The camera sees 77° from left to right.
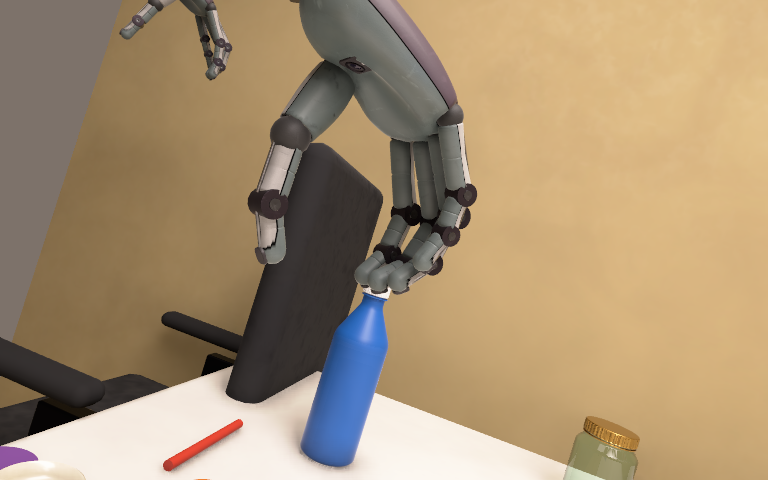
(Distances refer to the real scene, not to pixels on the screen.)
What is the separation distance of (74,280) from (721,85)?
1849 mm

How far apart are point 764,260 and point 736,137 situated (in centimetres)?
29.5

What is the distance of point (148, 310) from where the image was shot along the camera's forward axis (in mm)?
1416

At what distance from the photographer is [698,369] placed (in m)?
1.121

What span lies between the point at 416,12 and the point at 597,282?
33.84 inches

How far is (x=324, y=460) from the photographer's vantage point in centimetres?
61.3

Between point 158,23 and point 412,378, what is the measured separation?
4.275ft

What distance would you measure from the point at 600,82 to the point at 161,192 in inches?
49.35

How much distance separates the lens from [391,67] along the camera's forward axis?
245 millimetres

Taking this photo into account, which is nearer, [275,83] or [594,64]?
[594,64]

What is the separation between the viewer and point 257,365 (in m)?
0.738

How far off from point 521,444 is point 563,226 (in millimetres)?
546

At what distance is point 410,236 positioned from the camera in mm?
1280

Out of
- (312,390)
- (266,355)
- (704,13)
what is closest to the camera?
(266,355)

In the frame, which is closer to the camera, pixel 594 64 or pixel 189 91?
pixel 594 64

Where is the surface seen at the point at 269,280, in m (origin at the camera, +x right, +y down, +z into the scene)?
(-0.176, 0.062, 0.742)

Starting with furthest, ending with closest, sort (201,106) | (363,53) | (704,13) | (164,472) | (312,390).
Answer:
(201,106), (704,13), (312,390), (164,472), (363,53)

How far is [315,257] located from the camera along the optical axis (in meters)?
0.804

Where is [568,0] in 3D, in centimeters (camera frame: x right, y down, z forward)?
(47.7, -61.9, 124.9)

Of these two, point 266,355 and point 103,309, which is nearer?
point 266,355

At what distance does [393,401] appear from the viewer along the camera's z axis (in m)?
0.971

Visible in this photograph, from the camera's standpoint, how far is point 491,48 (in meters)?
1.278

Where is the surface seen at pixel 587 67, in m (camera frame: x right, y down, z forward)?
(0.516, -0.437, 1.226)
